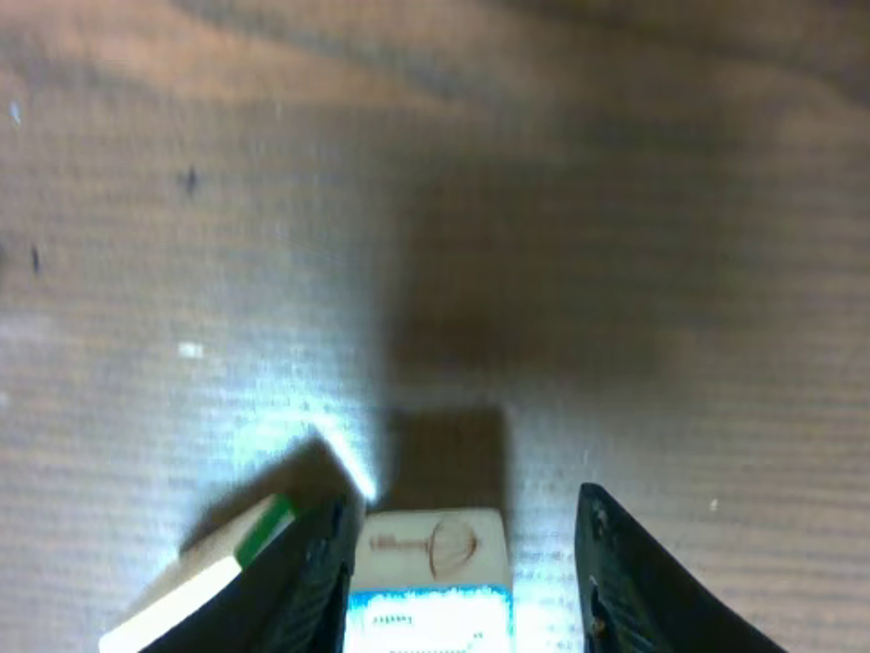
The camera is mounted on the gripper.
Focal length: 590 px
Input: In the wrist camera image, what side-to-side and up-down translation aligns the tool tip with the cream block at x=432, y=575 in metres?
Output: 0.003 to the left, 0.011 down
